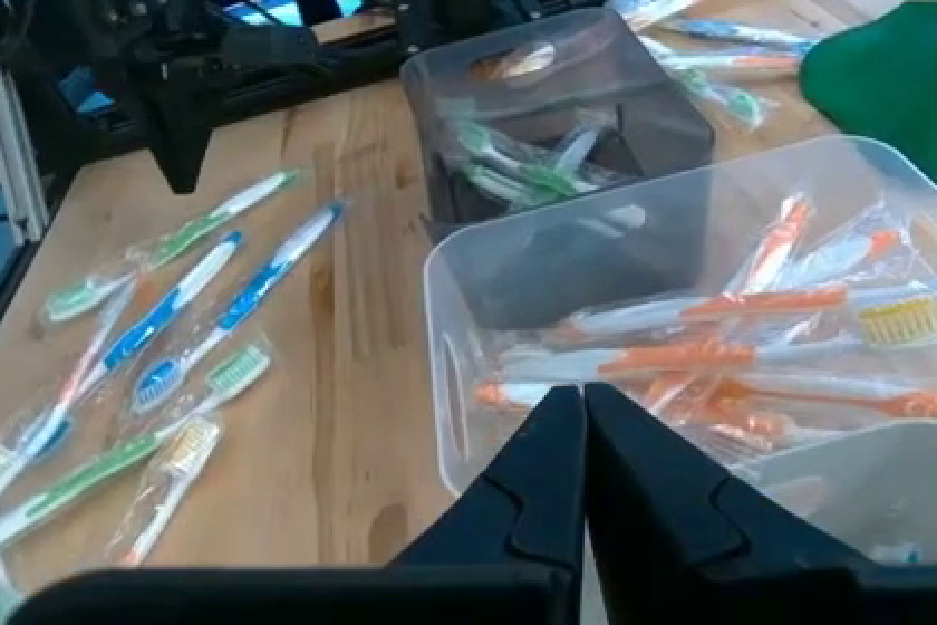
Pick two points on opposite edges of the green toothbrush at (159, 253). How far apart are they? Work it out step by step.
Real span ≈ 18.5 cm
Edge pixels: (44, 316), (297, 178)
Span in the image = √((297 - 44)² + (316 - 178)²) = 288 px
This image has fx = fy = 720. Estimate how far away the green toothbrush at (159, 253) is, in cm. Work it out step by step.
Depth = focal length · real span / span in the image = 720 · 18.5 / 288 = 46.2 cm
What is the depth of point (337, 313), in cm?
40.9
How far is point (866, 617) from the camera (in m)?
0.035
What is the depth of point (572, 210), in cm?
31.4
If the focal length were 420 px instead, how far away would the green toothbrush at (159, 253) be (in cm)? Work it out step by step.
Depth = focal length · real span / span in the image = 420 · 18.5 / 288 = 27.0 cm
